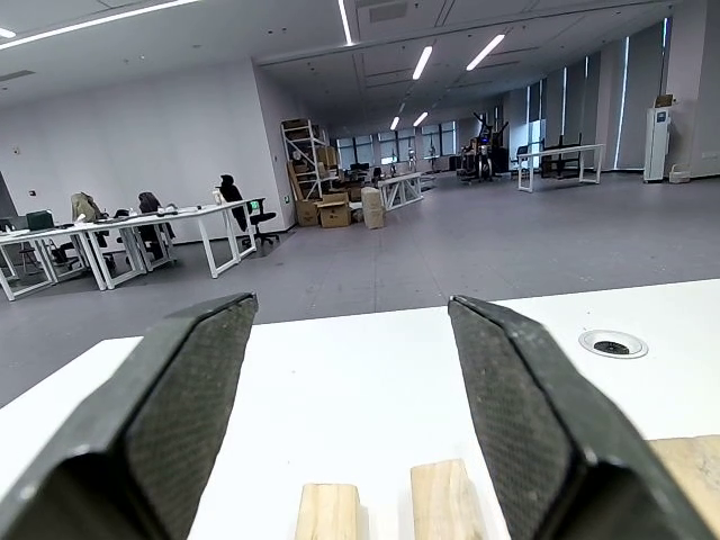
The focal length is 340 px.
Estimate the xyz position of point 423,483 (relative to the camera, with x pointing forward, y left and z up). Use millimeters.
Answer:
(210, -39, -120)

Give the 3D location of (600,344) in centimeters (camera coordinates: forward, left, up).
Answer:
(35.7, -25.2, -6.0)

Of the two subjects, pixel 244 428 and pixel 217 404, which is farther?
pixel 244 428

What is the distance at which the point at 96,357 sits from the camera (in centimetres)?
47.7

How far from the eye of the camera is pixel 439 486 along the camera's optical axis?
0.206 metres

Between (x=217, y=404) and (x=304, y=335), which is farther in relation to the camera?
(x=304, y=335)

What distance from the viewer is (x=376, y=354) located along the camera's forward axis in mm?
393

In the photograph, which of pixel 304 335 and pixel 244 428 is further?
pixel 304 335

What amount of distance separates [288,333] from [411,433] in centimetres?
24.8

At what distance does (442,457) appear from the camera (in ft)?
0.825

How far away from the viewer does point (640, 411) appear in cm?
26.8

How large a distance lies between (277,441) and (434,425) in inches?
5.22

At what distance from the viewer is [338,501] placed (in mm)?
213

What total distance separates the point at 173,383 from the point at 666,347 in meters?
0.441

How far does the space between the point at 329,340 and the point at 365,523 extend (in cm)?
24.6

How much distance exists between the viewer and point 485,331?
7.7cm

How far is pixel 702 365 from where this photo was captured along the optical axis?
1.008ft

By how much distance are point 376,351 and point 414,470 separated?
18.8 centimetres

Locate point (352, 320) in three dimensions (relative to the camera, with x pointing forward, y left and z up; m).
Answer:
(0.486, 0.010, -0.046)

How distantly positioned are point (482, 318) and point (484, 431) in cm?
2.6

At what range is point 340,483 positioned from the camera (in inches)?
9.54

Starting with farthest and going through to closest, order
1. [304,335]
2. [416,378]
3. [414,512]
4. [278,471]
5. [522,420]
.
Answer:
[304,335], [416,378], [278,471], [414,512], [522,420]

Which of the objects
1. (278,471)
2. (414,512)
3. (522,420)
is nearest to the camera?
(522,420)
